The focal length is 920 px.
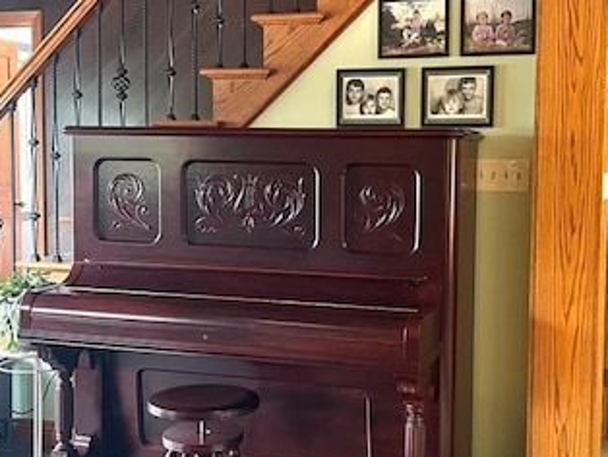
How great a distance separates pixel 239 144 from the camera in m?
3.24

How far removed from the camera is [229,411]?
292 centimetres

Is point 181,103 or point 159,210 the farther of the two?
point 181,103

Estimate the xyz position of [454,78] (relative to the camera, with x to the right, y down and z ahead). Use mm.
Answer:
(550, -550, 3338)

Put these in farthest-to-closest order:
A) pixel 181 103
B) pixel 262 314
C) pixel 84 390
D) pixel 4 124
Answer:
1. pixel 4 124
2. pixel 181 103
3. pixel 84 390
4. pixel 262 314

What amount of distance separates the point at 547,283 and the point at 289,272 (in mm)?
879

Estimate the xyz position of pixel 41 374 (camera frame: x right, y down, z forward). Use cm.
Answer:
(-107, 60, 383)

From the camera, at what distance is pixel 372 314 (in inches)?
113

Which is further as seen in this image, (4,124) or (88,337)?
(4,124)

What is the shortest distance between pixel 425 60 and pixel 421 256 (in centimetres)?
79

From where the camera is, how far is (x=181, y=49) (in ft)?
14.8

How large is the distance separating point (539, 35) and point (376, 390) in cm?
131

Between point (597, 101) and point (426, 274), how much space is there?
791 millimetres

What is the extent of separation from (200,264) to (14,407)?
1180mm

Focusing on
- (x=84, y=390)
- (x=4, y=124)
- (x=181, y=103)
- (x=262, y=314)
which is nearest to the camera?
(x=262, y=314)

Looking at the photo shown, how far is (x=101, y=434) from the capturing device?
3510mm

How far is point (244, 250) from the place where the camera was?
129 inches

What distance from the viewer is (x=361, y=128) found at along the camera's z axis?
319 centimetres

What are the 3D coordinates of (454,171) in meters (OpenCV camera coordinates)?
(0.49, -0.19, 3.00)

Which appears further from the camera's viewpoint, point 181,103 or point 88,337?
point 181,103

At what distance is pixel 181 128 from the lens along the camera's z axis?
3.33 m

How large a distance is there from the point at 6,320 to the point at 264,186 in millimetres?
1211

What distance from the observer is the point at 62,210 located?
5.05 m
